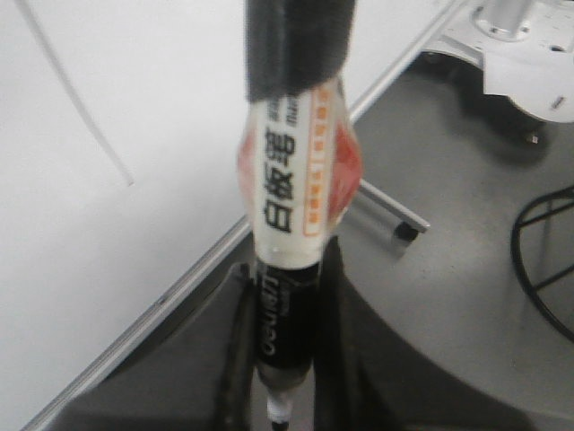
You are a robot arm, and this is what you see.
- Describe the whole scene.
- A pen-like item with Chinese text on its label is seen close up, pointing downward. Behind it are a white surface on the left and a grey floor on the right. A dark looped shape and some white, rounded parts are visible near the right edge.
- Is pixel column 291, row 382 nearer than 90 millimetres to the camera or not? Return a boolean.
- False
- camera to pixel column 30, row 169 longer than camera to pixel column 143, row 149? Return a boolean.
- False
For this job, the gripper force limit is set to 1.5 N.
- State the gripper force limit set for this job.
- The gripper force limit is 1.5 N.
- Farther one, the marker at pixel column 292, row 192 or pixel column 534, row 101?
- Pixel column 534, row 101.
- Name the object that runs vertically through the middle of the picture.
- A whiteboard marker
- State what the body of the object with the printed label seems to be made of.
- Plastic
